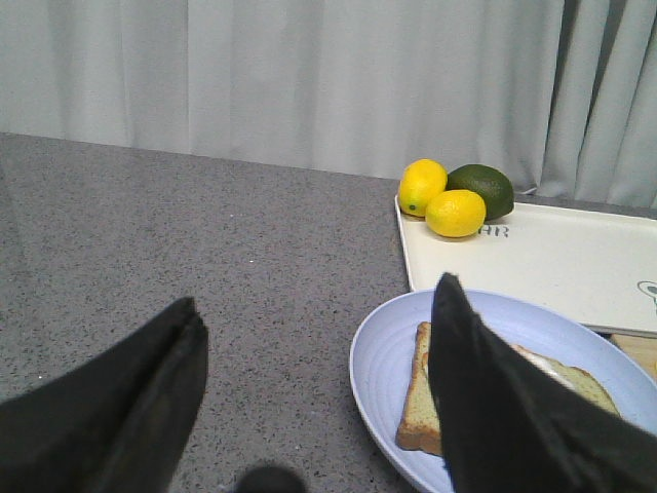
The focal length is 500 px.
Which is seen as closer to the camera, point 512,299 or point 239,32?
point 512,299

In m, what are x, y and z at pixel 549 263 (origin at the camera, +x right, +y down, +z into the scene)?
(0.253, 0.046, 0.582)

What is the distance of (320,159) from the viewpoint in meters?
0.766

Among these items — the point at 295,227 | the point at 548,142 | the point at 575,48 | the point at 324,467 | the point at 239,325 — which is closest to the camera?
the point at 324,467

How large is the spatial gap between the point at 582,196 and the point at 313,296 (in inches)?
20.27

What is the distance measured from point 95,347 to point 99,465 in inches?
13.95

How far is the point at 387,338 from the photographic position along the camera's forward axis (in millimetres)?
408

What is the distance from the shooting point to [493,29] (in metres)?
0.677

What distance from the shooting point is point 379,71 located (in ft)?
2.309

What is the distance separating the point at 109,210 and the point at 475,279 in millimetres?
418

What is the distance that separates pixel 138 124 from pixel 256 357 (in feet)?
1.585

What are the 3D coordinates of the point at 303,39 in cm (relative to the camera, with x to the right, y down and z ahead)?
(-3.5, -25.0, 68.5)

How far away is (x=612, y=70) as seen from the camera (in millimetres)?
690

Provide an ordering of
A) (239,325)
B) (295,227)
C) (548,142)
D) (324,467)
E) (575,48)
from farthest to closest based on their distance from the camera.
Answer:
(548,142)
(575,48)
(295,227)
(239,325)
(324,467)

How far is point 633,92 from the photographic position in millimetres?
704

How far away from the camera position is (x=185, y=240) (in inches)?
21.30

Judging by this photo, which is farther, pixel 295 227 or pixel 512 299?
pixel 295 227

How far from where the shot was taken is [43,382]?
351 mm

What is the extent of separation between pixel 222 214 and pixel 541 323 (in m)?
0.367

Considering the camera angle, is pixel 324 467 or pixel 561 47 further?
pixel 561 47

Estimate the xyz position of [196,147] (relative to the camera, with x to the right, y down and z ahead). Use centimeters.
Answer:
(-19.9, -11.4, 75.6)

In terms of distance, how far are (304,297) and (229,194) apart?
9.30 inches

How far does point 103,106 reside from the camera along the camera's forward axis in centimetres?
73.3
